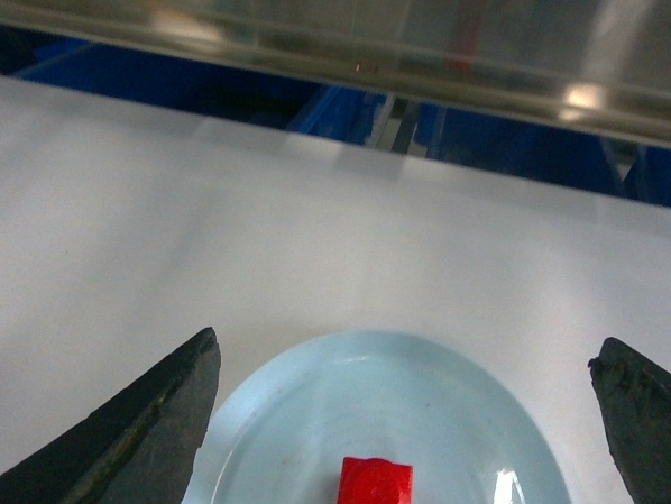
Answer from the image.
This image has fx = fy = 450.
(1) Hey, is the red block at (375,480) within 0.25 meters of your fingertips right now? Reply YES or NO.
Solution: YES
